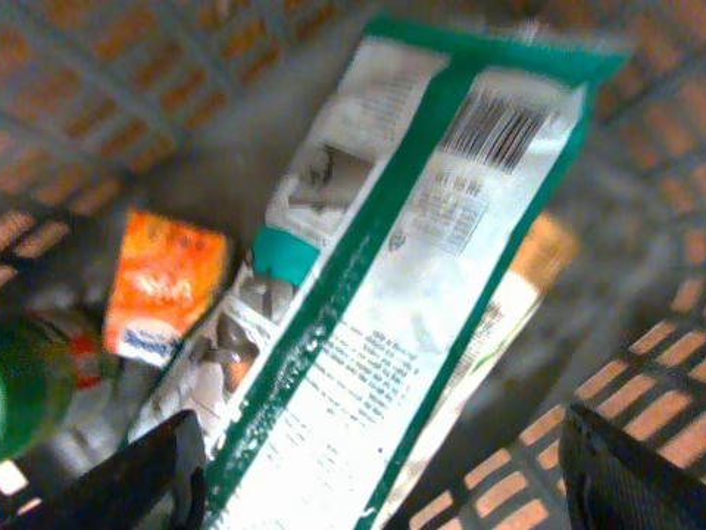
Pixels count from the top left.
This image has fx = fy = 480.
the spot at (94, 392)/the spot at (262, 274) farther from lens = the spot at (94, 392)
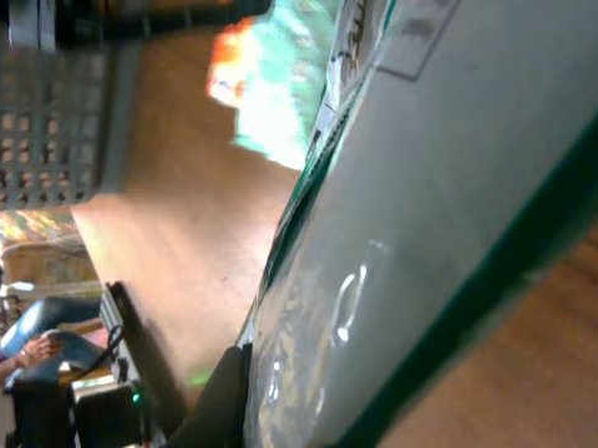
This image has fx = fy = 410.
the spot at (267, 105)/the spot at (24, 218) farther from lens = the spot at (24, 218)
